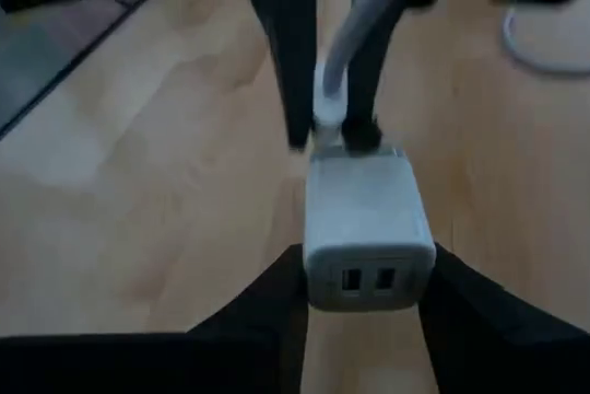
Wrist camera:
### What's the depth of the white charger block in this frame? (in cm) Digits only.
7.5

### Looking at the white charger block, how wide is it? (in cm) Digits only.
2.8

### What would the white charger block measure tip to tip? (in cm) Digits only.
4.0

